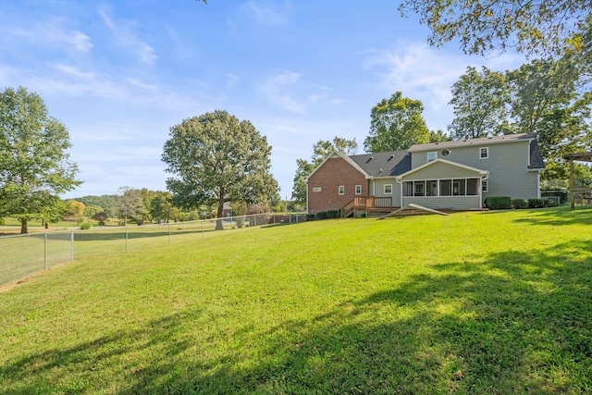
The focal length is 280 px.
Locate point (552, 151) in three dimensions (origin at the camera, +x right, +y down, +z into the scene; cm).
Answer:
(2618, -472, 2892)

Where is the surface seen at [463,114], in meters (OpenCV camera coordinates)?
(20.08, -9.96, 33.91)

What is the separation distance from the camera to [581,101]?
2756cm

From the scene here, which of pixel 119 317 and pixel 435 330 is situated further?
pixel 119 317

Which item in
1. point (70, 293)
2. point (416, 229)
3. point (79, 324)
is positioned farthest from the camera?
point (416, 229)

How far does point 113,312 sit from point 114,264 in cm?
547

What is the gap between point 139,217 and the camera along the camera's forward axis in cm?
5181

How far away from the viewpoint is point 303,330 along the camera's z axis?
3.66m

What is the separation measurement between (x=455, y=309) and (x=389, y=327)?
961 millimetres

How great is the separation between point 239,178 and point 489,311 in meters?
32.4

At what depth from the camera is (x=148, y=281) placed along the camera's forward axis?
678cm

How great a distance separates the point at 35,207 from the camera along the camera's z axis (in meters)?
26.6

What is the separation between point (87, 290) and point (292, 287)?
4.94 meters

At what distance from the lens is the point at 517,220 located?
33.0 ft

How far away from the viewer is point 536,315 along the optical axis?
3332 millimetres

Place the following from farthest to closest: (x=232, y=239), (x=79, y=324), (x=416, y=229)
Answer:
(x=232, y=239) > (x=416, y=229) > (x=79, y=324)

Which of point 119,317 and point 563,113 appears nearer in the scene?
point 119,317

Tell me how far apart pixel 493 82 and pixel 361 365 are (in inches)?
1540

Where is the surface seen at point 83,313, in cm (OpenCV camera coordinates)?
(-383, 209, 512)

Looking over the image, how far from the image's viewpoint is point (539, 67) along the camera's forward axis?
1148 inches

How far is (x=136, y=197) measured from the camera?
53.6m

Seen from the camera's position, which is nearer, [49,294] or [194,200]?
[49,294]

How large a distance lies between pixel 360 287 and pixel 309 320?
1334mm
